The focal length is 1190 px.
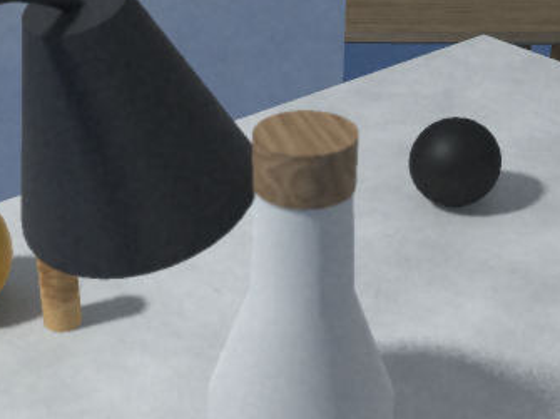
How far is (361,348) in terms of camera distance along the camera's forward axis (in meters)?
0.37

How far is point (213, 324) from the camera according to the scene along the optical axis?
66.3 centimetres

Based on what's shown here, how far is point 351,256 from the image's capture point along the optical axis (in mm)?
359

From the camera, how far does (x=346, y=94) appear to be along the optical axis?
93.7cm

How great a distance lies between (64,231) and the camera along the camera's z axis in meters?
0.45

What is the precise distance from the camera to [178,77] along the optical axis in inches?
17.37

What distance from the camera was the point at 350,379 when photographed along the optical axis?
1.199 ft

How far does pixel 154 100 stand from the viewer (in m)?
0.43
